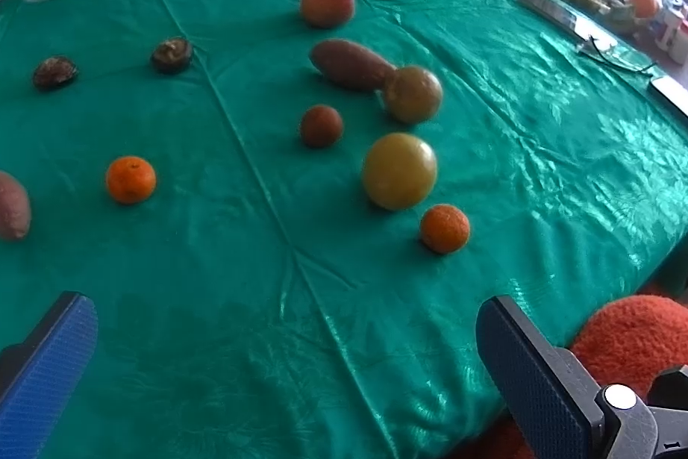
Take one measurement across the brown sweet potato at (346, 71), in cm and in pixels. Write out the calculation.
True size ~ 4.1 cm
Edges: (339, 86), (360, 45)
Size in pixels = sqrt((360 - 339)**2 + (86 - 45)**2) = 46 px
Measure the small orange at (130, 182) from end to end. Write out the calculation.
True size ~ 3.2 cm
Edges: (130, 156), (130, 204)
Size in pixels = 204 - 156 = 48 px
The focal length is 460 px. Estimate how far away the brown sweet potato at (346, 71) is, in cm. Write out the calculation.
Depth = focal length * true size / size in pixels = 460 * 4.1 / 46 = 41.0 cm
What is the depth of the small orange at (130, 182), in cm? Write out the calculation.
Depth = focal length * true size / size in pixels = 460 * 3.2 / 48 = 30.7 cm
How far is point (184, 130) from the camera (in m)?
0.361
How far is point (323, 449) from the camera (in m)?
0.194
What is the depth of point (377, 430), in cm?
20.1
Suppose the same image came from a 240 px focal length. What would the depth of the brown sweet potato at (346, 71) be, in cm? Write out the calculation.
Depth = focal length * true size / size in pixels = 240 * 4.1 / 46 = 21.4 cm
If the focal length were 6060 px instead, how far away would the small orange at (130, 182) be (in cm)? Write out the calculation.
Depth = focal length * true size / size in pixels = 6060 * 3.2 / 48 = 404.0 cm
